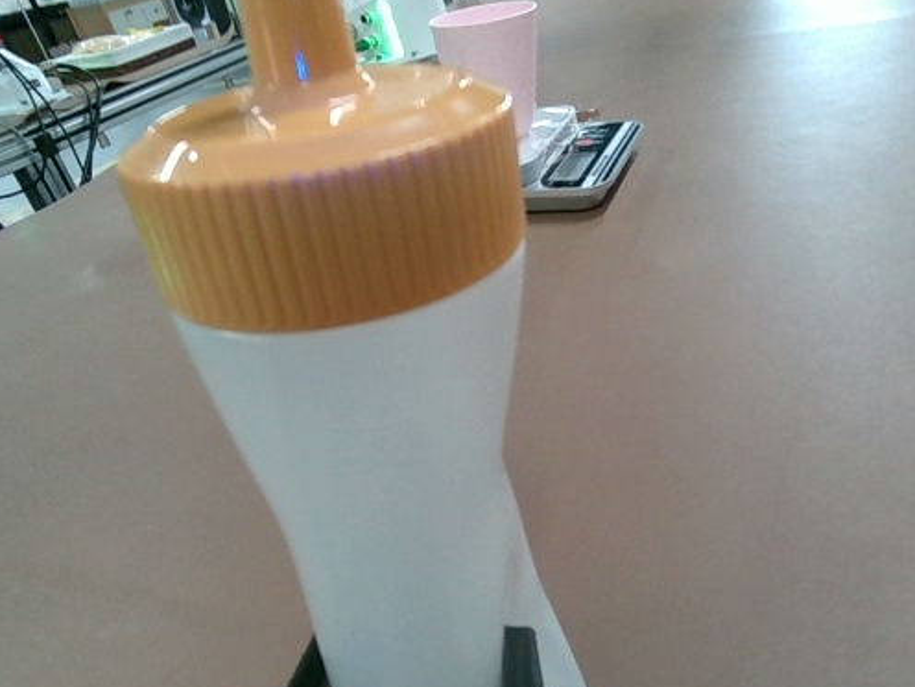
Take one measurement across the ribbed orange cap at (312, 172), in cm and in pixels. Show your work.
Actual span ≈ 3.8 cm
Edge pixels: (198, 106), (486, 272)
Span in the image = sqrt((486 - 198)^2 + (272 - 106)^2) = 332 px
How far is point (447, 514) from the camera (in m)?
0.103
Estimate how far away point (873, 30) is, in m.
0.736
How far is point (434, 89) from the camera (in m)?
0.080
